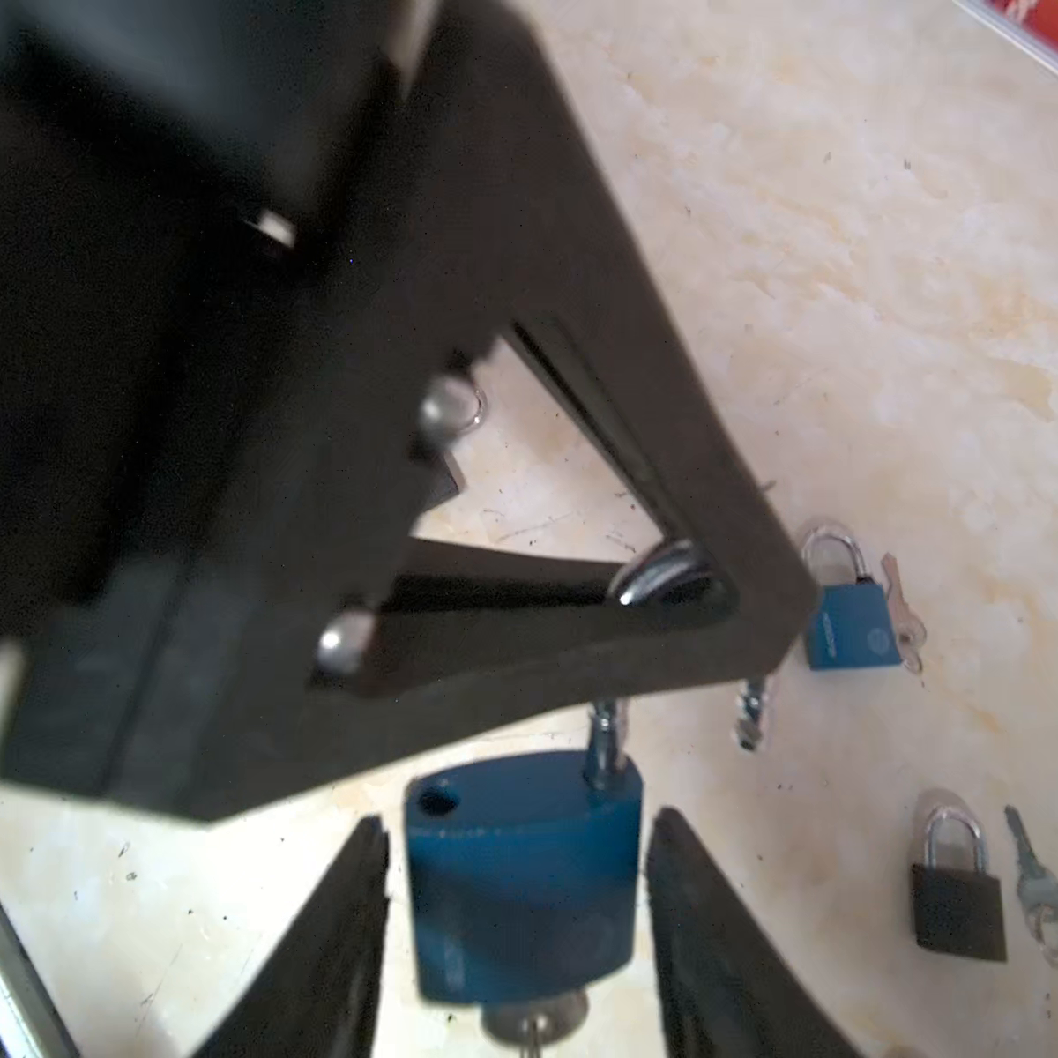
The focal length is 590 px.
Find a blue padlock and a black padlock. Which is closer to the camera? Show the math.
Blue padlock: at (521, 839), depth ≈ 8.2 cm
Black padlock: at (956, 912), depth ≈ 23.3 cm
Depths: 8.2 < 23.3
Closer: blue padlock
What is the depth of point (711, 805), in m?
0.252
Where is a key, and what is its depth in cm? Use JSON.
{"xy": [909, 629], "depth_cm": 27.4}
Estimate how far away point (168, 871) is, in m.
0.241
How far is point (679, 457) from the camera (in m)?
0.063
